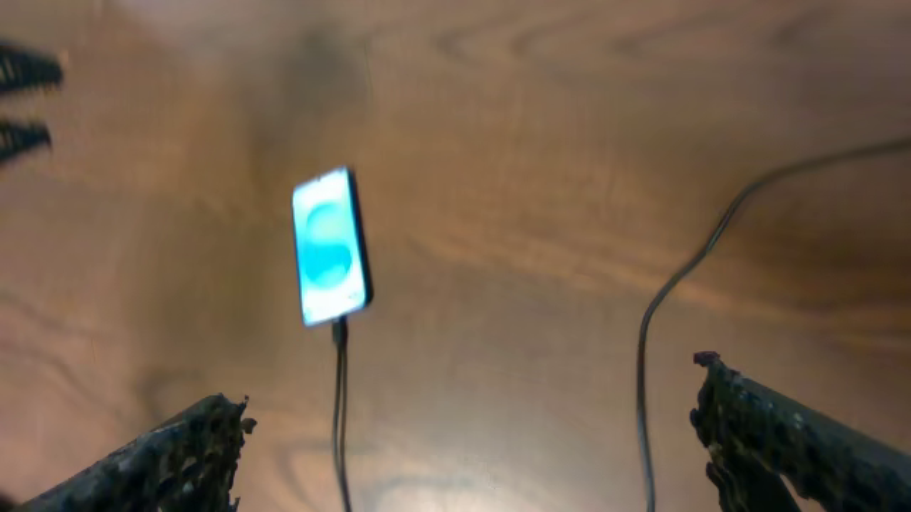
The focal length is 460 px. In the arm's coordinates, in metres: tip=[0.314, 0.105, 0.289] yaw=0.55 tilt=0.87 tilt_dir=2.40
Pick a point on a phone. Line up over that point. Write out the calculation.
Phone: pixel (333, 269)
Spot straight below the gripper: (569, 440)
Gap right in the picture ≈ -0.217 m
Gap up in the picture ≈ 0.159 m
Picture right, in the arm's axes = (cos(yaw), sin(yaw)) = (cos(0.55), sin(0.55)) = (0.853, 0.523)
Picture up, in the arm's axes = (-sin(yaw), cos(yaw)) = (-0.523, 0.853)
Move = gap right · picture right + gap up · picture up = -0.217 · (0.853, 0.523) + 0.159 · (-0.523, 0.853) = (-0.268, 0.022) m
New position = tip + move = (0.314, 0.105) + (-0.268, 0.022) = (0.046, 0.127) m
Length of the move = √((-0.268)² + 0.022²) = 0.269 m
Lined up to begin with (within 0.02 m)? 0.269 ≥ 0.02, so no
